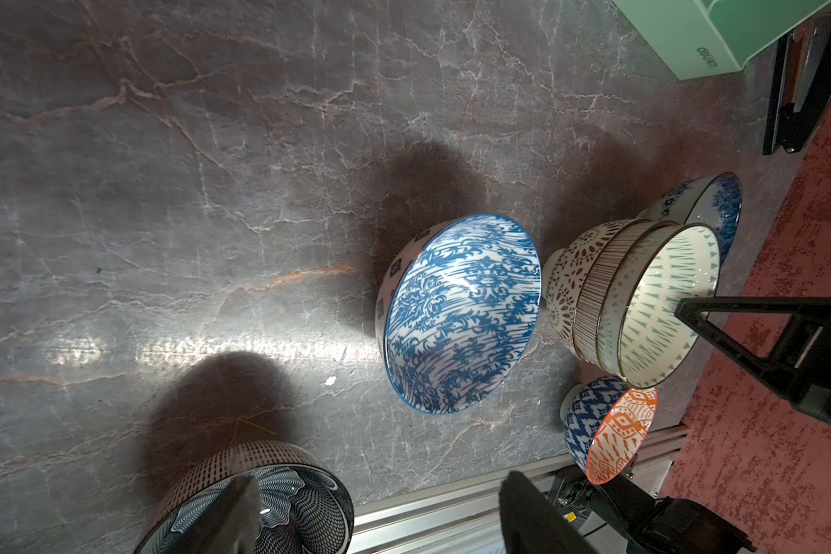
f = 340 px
Input: need to line the fingers up with the blue-white bowl at pixel 463,312, which way, left or right?
Output: right
Input: How far forward until the jaws are level with the blue-white bowl at pixel 463,312? Use centimetres.
Output: 15.7
